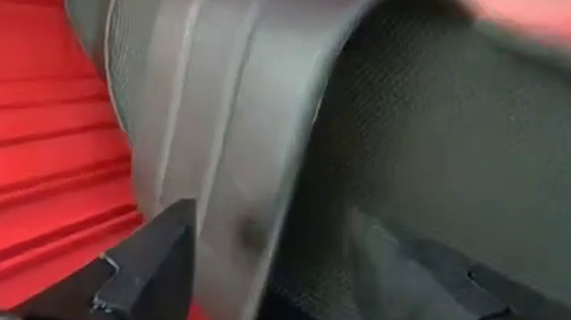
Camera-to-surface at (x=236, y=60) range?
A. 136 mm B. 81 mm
A. 136 mm
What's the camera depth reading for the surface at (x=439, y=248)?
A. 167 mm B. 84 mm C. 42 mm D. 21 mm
B. 84 mm
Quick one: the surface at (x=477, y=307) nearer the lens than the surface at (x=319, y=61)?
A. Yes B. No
A. Yes
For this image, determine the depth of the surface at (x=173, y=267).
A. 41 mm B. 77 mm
B. 77 mm
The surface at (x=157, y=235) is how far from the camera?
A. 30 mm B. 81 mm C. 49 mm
B. 81 mm
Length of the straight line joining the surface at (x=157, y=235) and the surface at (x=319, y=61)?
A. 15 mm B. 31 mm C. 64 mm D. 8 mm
C. 64 mm
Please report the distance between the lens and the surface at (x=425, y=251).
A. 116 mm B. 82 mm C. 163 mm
B. 82 mm
